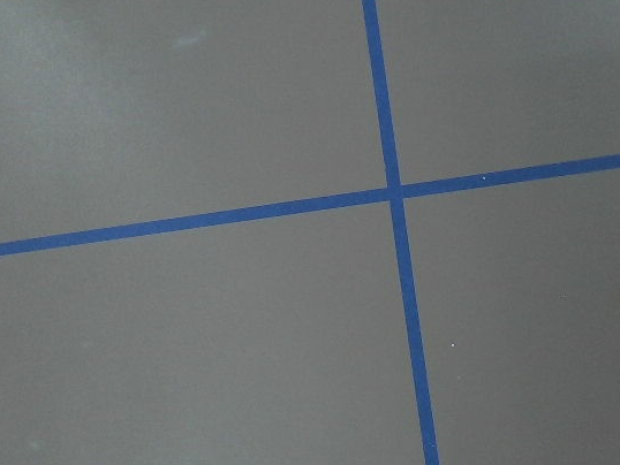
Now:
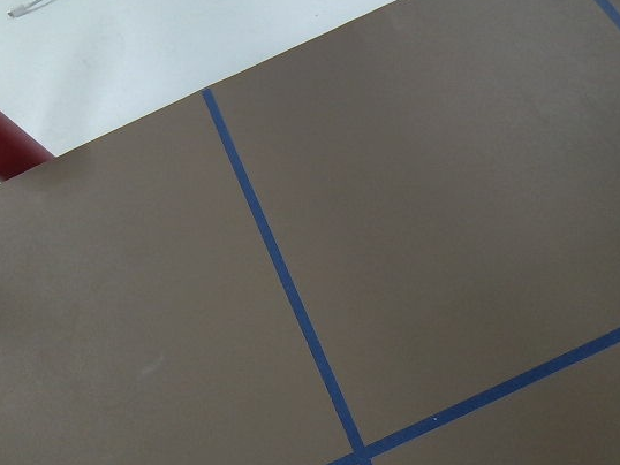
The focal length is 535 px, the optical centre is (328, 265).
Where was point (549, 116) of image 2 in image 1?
out of view
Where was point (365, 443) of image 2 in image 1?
[403, 182]
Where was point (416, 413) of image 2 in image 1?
[465, 167]
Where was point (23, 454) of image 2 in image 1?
[35, 95]
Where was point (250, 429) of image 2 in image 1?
[284, 136]
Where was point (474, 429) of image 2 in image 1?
[520, 199]
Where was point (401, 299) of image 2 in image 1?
[491, 41]
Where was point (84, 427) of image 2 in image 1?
[105, 85]
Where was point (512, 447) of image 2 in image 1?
[553, 227]
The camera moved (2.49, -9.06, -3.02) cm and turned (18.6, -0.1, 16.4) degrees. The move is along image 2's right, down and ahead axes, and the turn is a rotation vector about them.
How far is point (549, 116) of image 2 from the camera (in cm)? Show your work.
In image 1: out of view, so can't triangulate
Depth ≈ 50.3 cm
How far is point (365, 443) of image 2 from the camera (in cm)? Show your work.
In image 1: (403, 182)
Lens distortion: small
Corrected for the turn = (403, 182) rotated by (-18.6, 0.1, -16.4) degrees = (402, 337)
Disparity in y = 337 − 443 = -106 px
Pixels from centre = 337 − 265 = 72 px
Depth = (focal length × move down − pixels from centre × move ahead) / disparity = (535 × (-9.06) − 72 × (-3.02)) / (-106) = (-4847.1 − (-217.44)) / (-106) = -4629.66 / (-106) = 43.7 cm
